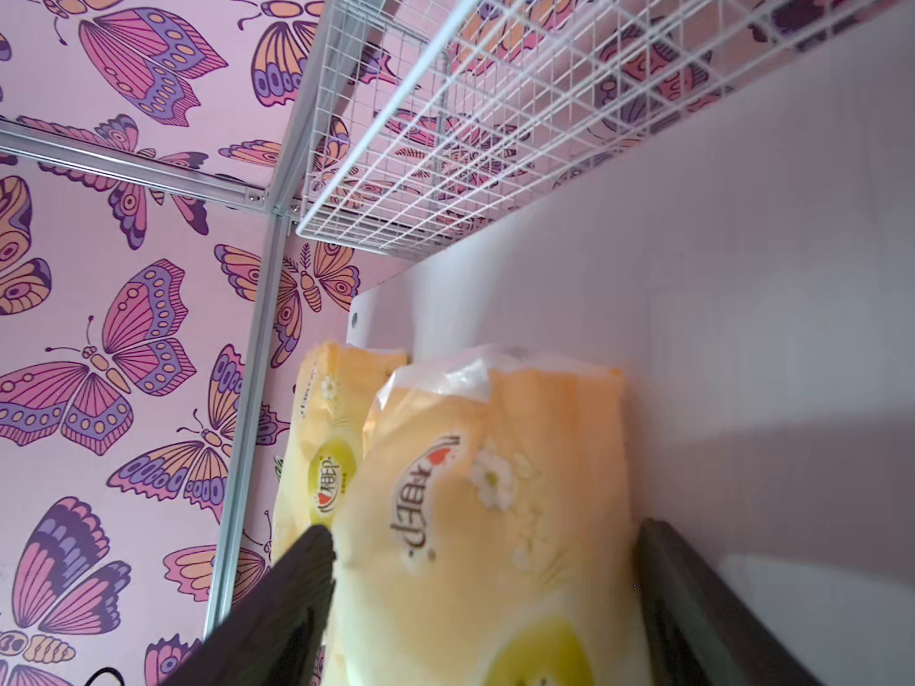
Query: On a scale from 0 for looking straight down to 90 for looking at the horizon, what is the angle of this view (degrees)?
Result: 62
